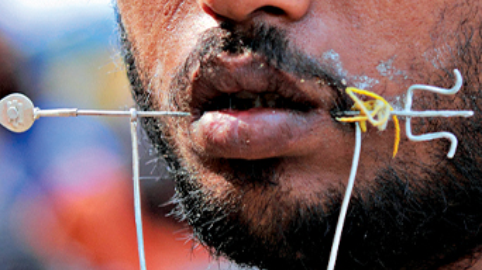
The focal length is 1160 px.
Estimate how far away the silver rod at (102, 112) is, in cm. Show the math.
Edges: (34, 112), (188, 113)
Real span ≈ 27.6 cm
Apparent span = √((188 − 34)² + (113 − 112)²) = 154 px
Distance = focal length × real span ÷ apparent span = 1160 × 27.6 ÷ 154 = 207.9 cm
